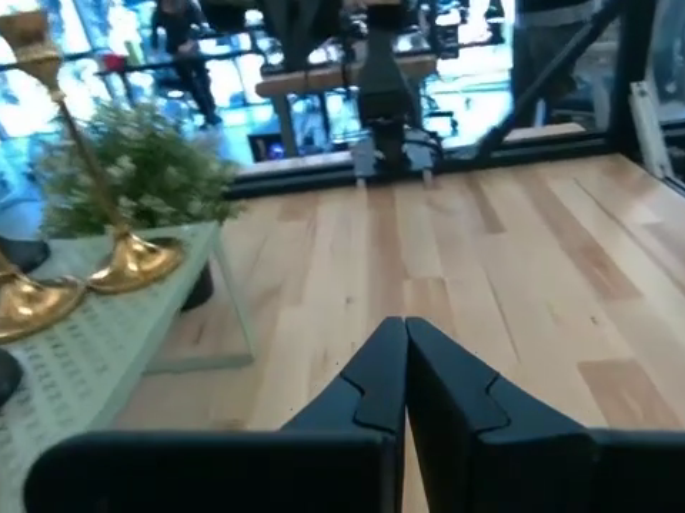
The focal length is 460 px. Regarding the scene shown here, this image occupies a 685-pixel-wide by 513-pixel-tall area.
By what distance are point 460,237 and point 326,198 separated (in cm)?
26.7

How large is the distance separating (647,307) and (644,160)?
0.386 meters

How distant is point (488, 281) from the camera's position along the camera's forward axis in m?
0.498

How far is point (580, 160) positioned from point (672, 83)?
1.542 m

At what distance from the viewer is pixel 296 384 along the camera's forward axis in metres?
0.412

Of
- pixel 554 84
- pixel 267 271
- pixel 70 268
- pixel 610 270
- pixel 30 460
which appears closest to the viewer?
pixel 30 460

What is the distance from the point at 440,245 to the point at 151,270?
0.367m

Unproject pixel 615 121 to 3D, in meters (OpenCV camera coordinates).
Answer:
(0.444, -0.219, 0.728)

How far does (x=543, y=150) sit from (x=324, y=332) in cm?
52.7

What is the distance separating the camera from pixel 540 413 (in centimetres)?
6.1

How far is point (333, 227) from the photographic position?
679mm

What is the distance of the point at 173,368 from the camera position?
461mm

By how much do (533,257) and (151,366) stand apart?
0.429 meters

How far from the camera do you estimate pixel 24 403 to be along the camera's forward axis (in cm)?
23.8

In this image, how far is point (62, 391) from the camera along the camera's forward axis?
0.790ft

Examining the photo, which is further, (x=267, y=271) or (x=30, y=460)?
(x=267, y=271)

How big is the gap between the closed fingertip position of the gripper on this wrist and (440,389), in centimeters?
3.7

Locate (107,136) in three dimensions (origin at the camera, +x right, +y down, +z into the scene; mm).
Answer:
(-215, -110, 432)

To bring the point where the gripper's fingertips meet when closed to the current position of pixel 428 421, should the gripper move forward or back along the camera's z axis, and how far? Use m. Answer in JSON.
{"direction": "back", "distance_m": 0.028}

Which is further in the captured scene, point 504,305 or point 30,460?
point 504,305

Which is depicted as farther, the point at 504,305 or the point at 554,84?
the point at 554,84

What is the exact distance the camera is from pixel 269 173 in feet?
2.882

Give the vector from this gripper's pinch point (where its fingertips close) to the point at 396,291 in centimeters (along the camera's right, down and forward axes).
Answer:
(4.5, 1.9, 40.2)

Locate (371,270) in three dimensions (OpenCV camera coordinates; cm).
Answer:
(3.6, 1.7, 55.9)

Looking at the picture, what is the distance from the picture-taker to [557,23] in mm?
1702

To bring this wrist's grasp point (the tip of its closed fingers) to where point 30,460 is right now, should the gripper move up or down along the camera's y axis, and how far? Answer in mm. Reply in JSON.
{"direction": "down", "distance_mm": 69}

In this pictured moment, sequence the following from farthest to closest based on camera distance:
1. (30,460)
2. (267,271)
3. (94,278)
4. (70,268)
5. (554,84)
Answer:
(554,84), (267,271), (70,268), (94,278), (30,460)
